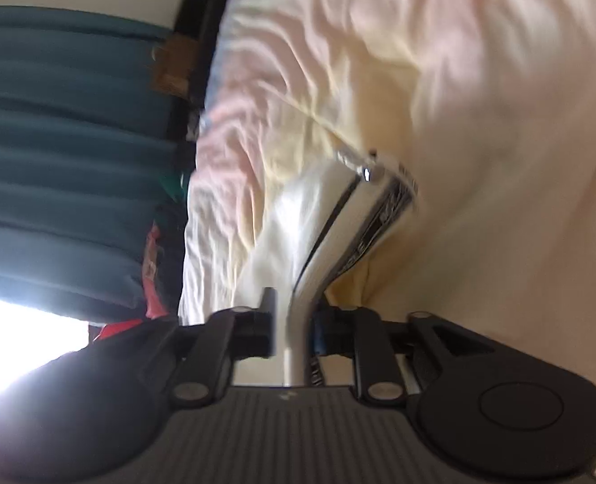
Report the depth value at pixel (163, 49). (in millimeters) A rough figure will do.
Approximately 1277 mm.
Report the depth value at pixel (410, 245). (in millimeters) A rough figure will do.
Approximately 186 mm.
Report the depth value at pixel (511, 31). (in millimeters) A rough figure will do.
Approximately 119 mm.
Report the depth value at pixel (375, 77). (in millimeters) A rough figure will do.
Approximately 226 mm.
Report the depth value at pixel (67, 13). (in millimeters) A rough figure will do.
Approximately 1190 mm.
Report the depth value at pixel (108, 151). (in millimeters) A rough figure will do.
Approximately 1410 mm.
